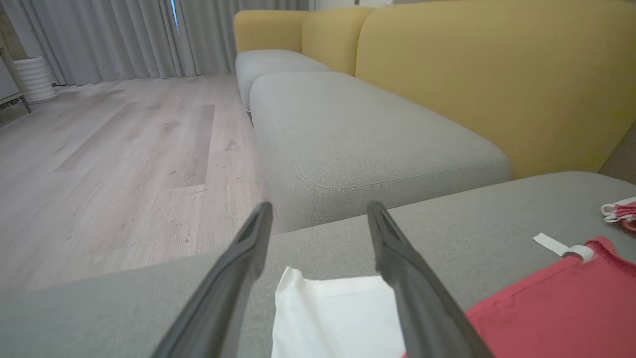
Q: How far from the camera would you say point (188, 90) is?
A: 230.9 cm from the camera.
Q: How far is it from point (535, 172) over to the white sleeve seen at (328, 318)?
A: My estimate is 69.6 cm.
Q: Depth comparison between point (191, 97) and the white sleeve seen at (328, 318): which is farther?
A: I'd go with point (191, 97).
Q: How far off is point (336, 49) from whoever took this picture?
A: The depth is 157.5 cm.
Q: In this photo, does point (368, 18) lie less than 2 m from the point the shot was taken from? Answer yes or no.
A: Yes
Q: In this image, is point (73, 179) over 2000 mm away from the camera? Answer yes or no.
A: No
